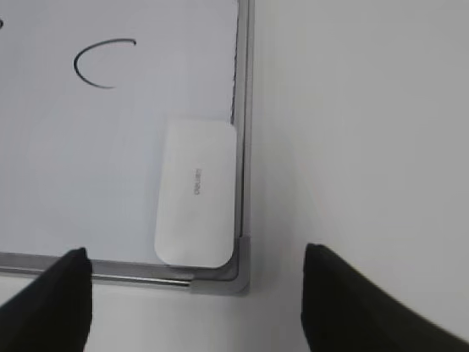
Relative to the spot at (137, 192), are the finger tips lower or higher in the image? lower
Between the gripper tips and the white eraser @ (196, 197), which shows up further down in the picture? the gripper tips
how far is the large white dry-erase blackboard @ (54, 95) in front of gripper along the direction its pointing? approx. 31.0 centimeters
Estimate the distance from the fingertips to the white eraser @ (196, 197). approx. 20.7 centimeters
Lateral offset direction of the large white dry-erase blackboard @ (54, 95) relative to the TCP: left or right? left
